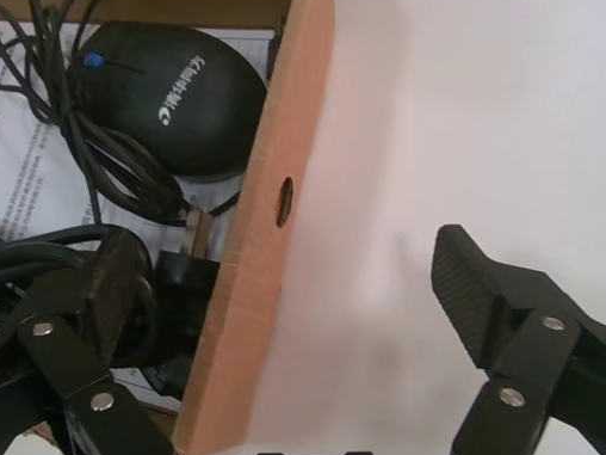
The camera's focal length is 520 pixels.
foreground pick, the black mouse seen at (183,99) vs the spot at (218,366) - the spot at (218,366)
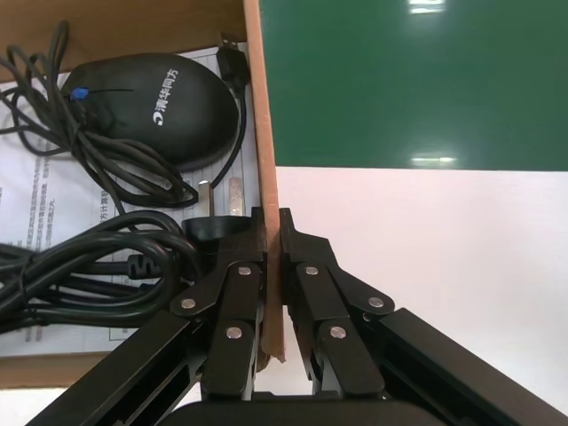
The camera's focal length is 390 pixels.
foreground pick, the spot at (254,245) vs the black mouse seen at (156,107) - the spot at (254,245)
